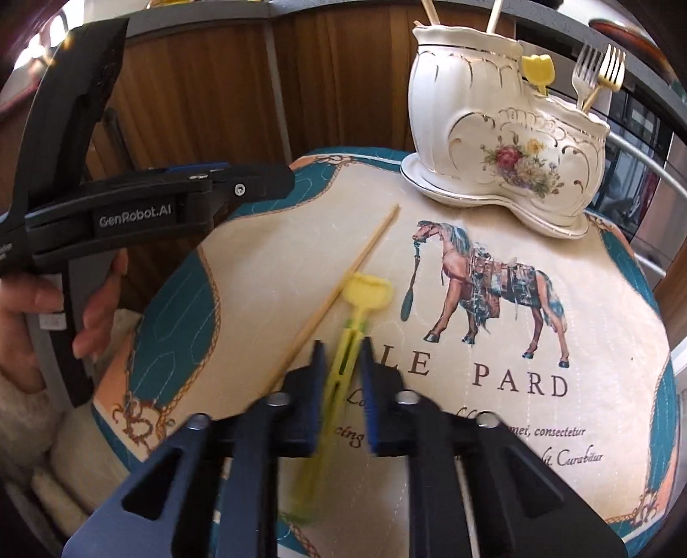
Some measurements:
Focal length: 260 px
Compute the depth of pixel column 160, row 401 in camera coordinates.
11 centimeters.
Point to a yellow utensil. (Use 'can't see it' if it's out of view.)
column 348, row 339
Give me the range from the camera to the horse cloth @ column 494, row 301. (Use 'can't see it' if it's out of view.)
14 centimeters.
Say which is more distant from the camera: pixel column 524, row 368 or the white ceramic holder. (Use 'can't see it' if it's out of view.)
The white ceramic holder.
